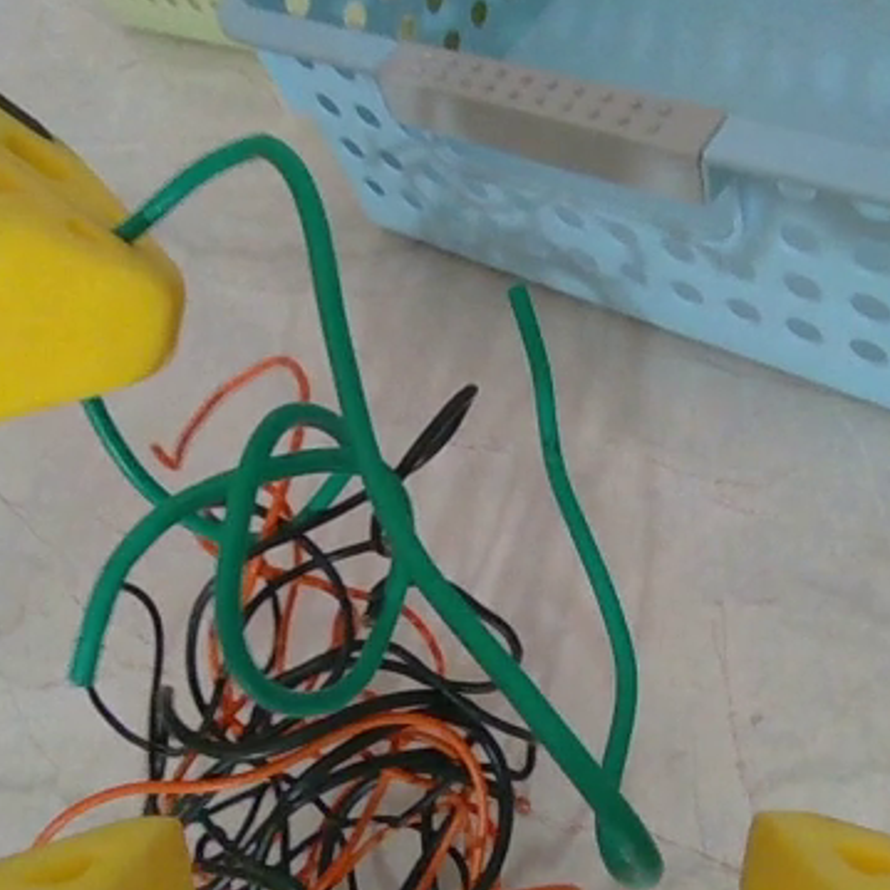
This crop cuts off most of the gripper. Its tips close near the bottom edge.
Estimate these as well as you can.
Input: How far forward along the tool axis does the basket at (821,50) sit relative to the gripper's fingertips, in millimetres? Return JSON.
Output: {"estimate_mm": 246}
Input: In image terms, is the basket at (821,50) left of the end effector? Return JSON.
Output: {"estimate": false}
